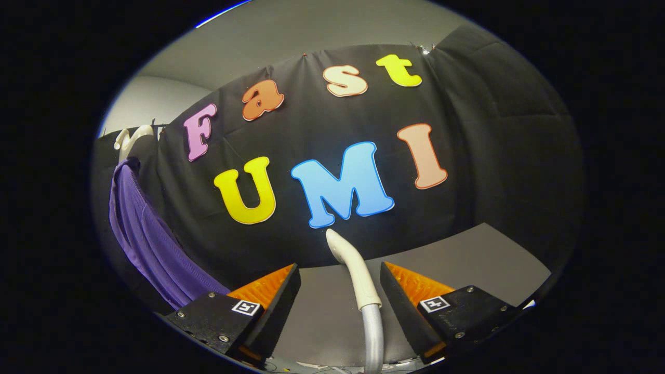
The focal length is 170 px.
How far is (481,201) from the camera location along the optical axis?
0.535 m

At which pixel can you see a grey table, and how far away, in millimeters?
[467, 255], 245 millimeters

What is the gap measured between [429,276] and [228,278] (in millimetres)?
1032

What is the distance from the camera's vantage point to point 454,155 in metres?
0.583

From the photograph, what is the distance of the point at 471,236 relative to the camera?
29.4 centimetres

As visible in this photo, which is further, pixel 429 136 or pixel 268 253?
pixel 268 253

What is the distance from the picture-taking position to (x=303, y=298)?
27.4 cm

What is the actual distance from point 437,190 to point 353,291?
0.573 metres

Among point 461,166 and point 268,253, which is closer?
point 461,166

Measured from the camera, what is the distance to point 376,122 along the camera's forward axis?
0.624m

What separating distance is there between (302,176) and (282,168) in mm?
97

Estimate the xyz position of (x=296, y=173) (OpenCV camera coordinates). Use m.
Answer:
(-0.170, -0.095, 0.685)

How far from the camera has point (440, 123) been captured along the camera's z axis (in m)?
0.572

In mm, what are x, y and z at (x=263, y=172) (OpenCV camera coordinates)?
(-324, -108, 689)

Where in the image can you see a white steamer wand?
(359,275)

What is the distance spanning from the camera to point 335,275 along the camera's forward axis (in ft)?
1.082

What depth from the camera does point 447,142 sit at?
58.1 cm

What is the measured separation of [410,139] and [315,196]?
18.49 inches
